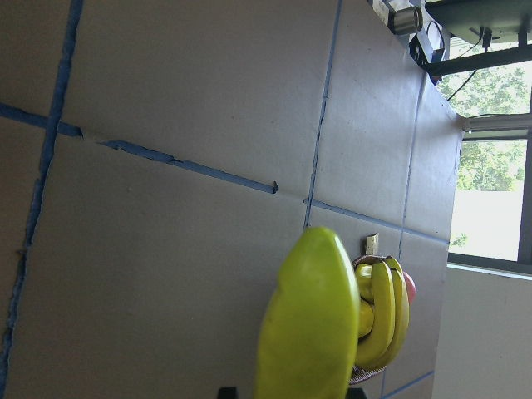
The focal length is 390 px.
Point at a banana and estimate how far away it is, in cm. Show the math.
Location: (374, 345)
Edge pixels: (371, 363), (388, 268)
Apparent span = √((388 - 371)² + (363 - 268)²) = 97 px
Physical span ≈ 16.0 cm
Distance = focal length × physical span / apparent span = 390 × 16.0 / 97 = 64.3 cm
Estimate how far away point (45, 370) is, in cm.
33.5
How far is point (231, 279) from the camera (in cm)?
50.1
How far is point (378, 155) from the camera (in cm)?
80.4
